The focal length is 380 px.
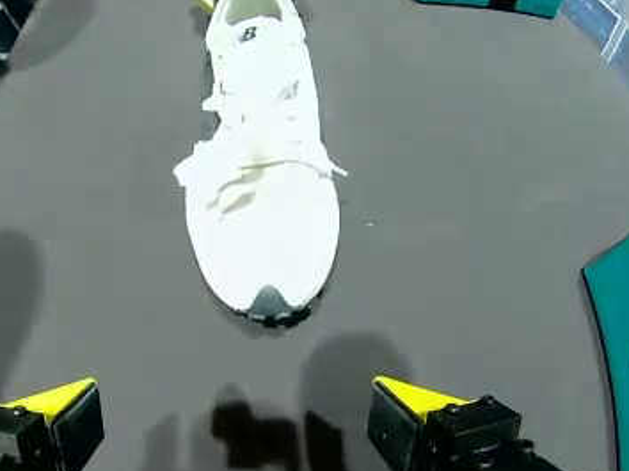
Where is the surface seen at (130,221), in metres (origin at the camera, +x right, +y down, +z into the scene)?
(-0.147, -0.013, 0.278)

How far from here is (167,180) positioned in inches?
11.68

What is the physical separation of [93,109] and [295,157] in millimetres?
260

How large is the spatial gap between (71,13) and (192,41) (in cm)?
27.9

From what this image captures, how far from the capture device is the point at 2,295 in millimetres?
239

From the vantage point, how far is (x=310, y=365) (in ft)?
0.787

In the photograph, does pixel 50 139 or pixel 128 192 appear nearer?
pixel 128 192

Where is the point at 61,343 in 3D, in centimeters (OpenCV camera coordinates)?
(-18.8, 8.3, 22.9)

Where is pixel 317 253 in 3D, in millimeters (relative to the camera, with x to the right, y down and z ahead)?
(2, 10, 218)

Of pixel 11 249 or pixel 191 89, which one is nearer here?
pixel 11 249

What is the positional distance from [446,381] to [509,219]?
149 millimetres

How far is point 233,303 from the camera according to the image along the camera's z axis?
0.216m

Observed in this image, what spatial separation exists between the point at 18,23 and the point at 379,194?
136.0cm

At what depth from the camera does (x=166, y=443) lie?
0.681 feet

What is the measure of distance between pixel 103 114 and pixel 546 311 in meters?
0.452

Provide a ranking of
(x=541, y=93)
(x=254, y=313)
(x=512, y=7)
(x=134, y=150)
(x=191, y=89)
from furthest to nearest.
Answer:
(x=512, y=7), (x=541, y=93), (x=191, y=89), (x=134, y=150), (x=254, y=313)

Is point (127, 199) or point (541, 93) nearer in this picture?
point (127, 199)

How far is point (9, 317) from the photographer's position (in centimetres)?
23.2

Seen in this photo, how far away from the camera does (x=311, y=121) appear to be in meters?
0.252

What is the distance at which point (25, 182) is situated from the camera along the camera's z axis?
292mm

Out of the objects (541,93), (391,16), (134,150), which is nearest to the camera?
(134,150)

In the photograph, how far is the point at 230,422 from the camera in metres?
0.219

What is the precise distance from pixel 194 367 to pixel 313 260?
109 mm
